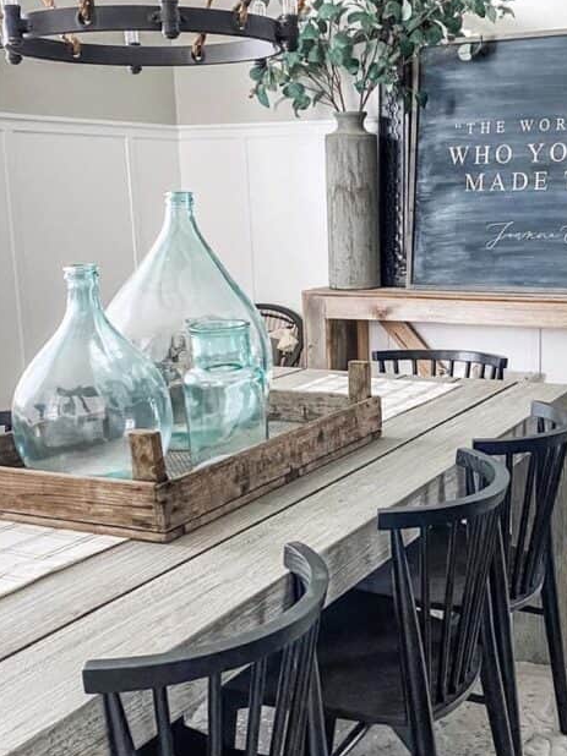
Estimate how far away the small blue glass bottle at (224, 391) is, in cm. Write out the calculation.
Endpoints: (217, 319), (229, 455)
Real span ≈ 25.1 cm
Apparent span = √((229 − 217)² + (455 − 319)²) = 137 px
Focal length ≈ 1050 px
Distance = focal length × real span / apparent span = 1050 × 25.1 / 137 = 192.4 cm
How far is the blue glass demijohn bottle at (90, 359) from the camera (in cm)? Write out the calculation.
Endpoints: (91, 265), (91, 476)
Real span ≈ 34.5 cm
Apparent span = 476 − 265 = 211 px
Distance = focal length × real span / apparent span = 1050 × 34.5 / 211 = 171.7 cm
